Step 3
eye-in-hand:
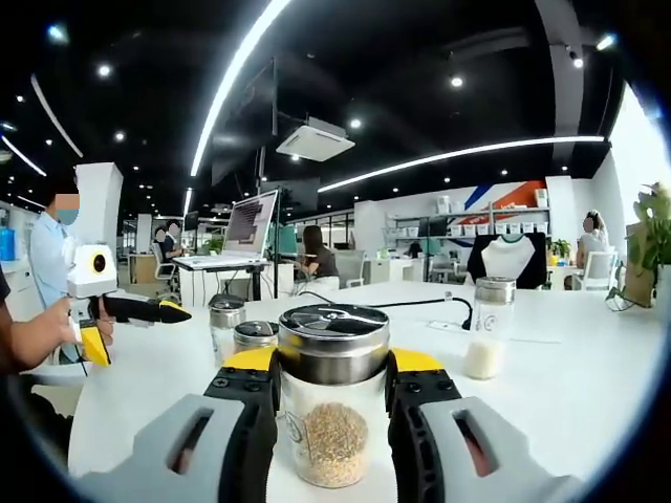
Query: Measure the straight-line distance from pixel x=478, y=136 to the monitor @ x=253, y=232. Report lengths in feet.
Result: 13.4 ft
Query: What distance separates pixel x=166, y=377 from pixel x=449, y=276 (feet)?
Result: 14.8 ft
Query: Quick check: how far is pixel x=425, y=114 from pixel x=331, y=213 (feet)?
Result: 12.5 ft
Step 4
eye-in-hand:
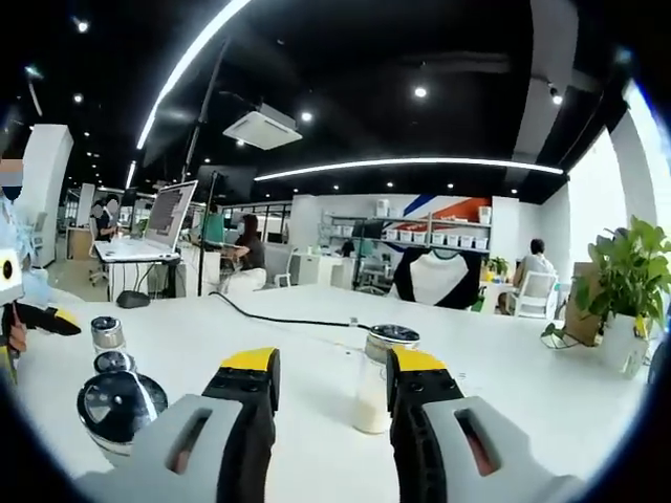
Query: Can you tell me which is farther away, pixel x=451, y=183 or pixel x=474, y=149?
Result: pixel x=451, y=183
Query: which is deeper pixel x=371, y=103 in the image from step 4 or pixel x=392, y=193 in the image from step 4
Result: pixel x=392, y=193 in the image from step 4
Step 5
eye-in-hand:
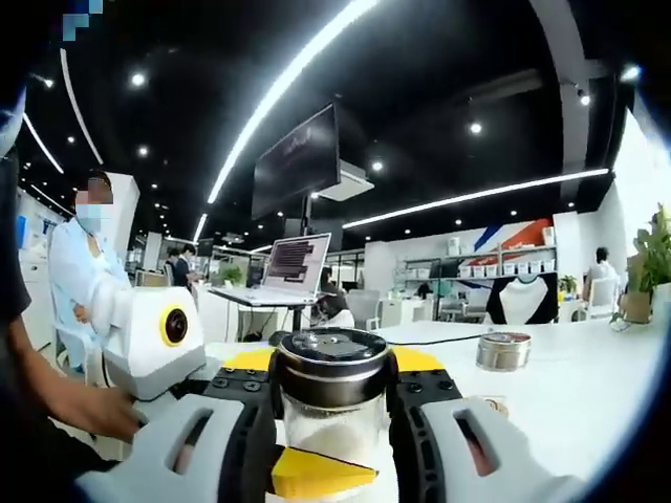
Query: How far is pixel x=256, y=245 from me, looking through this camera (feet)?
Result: 20.2 ft
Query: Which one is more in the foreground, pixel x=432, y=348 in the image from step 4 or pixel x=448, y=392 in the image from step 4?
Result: pixel x=448, y=392 in the image from step 4
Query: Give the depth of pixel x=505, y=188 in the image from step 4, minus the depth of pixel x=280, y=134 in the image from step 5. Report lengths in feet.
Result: 2.7 ft
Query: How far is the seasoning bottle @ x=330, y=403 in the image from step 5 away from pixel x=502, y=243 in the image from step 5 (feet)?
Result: 18.2 ft
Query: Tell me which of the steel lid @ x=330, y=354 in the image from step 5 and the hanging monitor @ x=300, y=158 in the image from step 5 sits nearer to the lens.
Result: the steel lid
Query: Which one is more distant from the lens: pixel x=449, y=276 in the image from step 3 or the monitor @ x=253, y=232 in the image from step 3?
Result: pixel x=449, y=276 in the image from step 3
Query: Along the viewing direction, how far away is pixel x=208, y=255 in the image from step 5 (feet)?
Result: 12.3 ft
